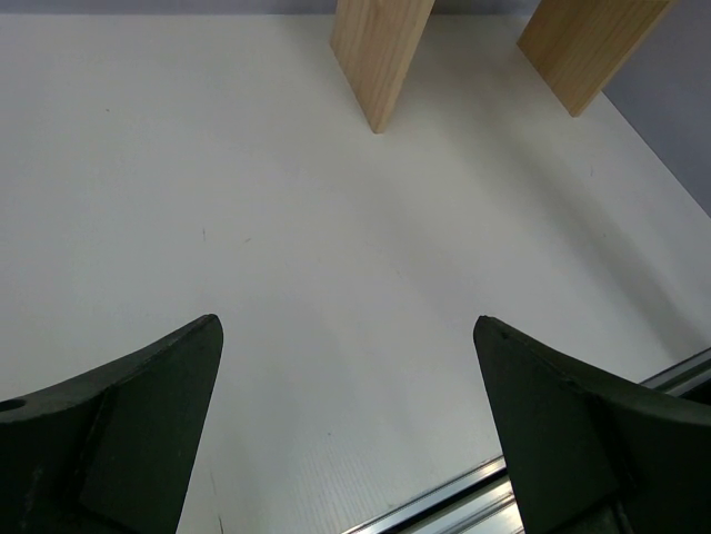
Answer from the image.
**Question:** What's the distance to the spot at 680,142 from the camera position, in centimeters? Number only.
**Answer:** 76.5

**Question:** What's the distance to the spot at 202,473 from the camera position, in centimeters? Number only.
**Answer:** 35.4

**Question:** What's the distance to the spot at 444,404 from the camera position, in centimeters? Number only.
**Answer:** 43.4

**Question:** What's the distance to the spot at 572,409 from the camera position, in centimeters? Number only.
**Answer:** 8.5

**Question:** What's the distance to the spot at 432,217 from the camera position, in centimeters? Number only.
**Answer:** 55.1

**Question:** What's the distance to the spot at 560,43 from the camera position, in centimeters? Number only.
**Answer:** 73.6

